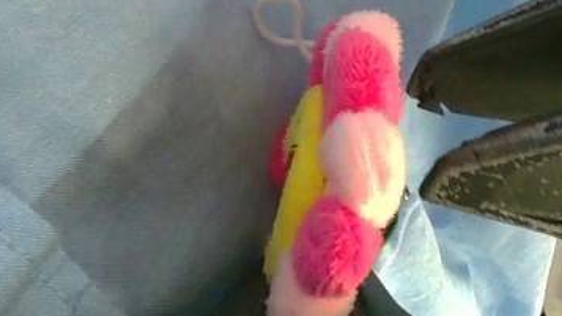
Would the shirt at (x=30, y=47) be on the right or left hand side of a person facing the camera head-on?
Right.
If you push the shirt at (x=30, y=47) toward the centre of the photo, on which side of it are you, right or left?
Left.
